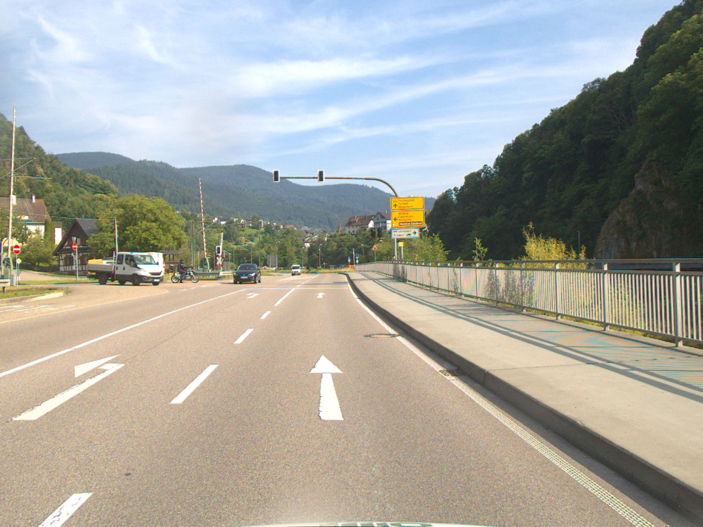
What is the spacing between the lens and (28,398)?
316 inches

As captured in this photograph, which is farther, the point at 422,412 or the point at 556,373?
the point at 556,373

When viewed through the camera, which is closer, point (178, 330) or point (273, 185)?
point (178, 330)

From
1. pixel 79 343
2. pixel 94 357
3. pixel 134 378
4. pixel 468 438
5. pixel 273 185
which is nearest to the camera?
pixel 468 438

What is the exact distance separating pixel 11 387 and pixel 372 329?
370 inches

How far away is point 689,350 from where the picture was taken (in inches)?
389

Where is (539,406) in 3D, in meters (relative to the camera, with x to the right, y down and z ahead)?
(1.88, 1.36, 7.13)

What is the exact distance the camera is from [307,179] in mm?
47310

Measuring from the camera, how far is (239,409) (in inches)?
299

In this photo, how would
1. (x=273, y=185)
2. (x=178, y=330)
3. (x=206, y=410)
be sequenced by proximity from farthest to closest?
(x=273, y=185) > (x=178, y=330) > (x=206, y=410)

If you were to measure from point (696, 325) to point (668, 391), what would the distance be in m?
2.92

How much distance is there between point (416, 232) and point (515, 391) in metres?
39.2

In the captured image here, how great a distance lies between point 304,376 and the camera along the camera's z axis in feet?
32.1

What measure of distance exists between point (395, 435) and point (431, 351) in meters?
6.20

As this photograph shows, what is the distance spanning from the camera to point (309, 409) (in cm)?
757

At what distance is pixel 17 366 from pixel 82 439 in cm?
516

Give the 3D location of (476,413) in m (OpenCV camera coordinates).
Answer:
(1.31, 1.49, 7.46)

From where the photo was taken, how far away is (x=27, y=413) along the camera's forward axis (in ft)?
23.5

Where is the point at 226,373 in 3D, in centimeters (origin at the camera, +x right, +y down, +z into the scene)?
(-174, 146, 986)

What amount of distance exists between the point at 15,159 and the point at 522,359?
46.0m

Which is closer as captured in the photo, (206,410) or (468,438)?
(468,438)

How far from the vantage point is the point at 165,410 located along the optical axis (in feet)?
24.7

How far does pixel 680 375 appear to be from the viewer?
808 cm
